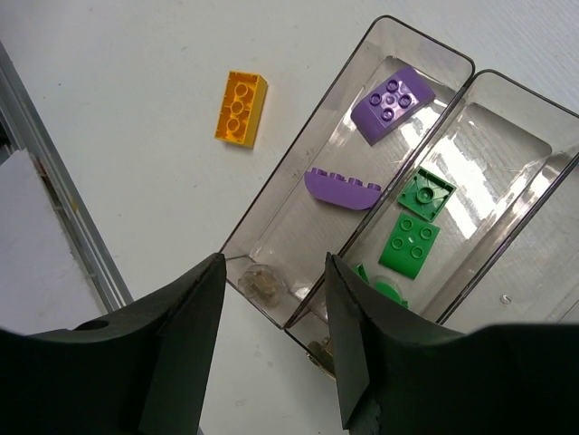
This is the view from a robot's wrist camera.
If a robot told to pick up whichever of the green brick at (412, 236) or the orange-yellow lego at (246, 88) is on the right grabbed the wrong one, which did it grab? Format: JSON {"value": "the orange-yellow lego"}
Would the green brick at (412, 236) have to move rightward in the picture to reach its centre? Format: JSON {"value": "no"}
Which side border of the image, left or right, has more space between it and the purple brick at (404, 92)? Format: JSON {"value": "left"}
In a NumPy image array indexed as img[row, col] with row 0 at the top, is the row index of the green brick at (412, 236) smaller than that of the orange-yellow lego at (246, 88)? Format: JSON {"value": "no"}
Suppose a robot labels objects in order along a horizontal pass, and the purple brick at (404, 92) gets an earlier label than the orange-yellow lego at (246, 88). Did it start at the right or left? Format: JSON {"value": "right"}
